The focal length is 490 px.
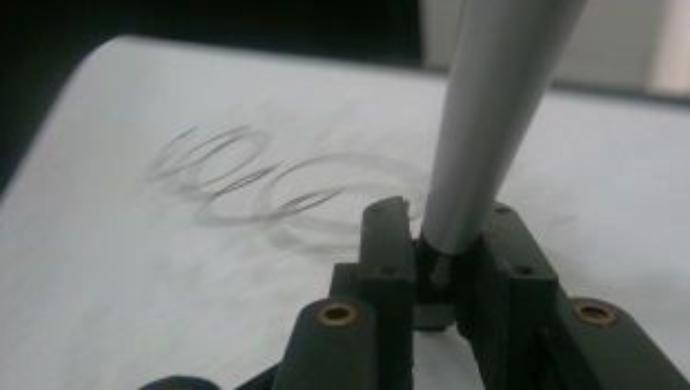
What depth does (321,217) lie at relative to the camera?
15.4cm

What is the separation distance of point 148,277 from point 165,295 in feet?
0.048

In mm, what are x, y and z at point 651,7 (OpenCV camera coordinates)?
(846, -519, 1271)

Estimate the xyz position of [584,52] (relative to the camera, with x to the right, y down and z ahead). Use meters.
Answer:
(0.734, -0.438, 1.429)

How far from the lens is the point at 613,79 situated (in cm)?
141.0

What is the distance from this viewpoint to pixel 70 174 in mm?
256

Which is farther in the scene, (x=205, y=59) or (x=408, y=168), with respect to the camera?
(x=205, y=59)

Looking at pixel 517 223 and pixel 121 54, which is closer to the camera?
pixel 517 223

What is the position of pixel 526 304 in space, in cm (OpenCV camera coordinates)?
(2.7, 1.6, 7.0)

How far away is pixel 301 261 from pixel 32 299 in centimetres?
15.3

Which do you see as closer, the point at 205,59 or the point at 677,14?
the point at 205,59

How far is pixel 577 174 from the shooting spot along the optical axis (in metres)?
0.114

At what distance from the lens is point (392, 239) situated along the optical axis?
0.289ft

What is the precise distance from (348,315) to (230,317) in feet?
0.319

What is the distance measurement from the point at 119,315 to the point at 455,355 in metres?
0.146

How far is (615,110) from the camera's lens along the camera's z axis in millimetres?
115

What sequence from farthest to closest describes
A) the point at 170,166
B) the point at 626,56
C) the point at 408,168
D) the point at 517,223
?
the point at 626,56 → the point at 170,166 → the point at 408,168 → the point at 517,223

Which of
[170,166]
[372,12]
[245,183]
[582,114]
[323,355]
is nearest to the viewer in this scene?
[323,355]

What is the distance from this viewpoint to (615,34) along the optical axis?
53.24 inches

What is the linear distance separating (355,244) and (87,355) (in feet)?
0.402

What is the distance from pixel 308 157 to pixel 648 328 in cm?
11.3

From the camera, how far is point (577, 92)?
0.404 ft

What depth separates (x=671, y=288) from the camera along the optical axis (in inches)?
3.66
